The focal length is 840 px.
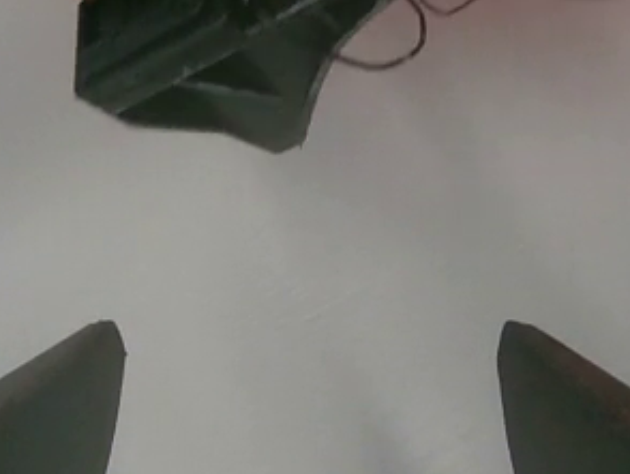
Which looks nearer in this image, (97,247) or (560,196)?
(560,196)

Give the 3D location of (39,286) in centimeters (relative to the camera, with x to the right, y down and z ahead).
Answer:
(-14.2, 2.6, 42.9)

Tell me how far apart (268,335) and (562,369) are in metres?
0.281

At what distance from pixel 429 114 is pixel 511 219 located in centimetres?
6.8

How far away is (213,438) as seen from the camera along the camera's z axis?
15.19 inches

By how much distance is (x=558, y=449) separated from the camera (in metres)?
0.118

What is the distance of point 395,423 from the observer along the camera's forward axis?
14.63 inches

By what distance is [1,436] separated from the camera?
0.319 feet

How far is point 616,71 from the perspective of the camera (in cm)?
40.3

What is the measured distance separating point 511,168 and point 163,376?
19.3cm

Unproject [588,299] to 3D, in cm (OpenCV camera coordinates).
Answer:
(12.2, 2.8, 37.2)

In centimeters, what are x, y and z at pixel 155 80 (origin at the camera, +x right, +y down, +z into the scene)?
(-3.9, -3.8, 20.3)

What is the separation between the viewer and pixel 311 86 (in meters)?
0.241

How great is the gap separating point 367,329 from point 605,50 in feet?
0.585

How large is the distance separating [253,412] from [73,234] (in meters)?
0.136

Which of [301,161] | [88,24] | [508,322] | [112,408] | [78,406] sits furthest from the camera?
[301,161]

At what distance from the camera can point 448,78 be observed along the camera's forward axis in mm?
420

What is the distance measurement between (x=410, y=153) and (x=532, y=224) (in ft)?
0.224

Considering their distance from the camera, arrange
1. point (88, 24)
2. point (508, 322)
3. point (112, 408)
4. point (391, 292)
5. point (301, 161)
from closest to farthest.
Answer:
1. point (112, 408)
2. point (88, 24)
3. point (508, 322)
4. point (391, 292)
5. point (301, 161)

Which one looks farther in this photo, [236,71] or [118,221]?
[118,221]

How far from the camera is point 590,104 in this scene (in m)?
0.401

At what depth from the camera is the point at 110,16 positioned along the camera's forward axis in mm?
210

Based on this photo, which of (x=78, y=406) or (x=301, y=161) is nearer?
(x=78, y=406)
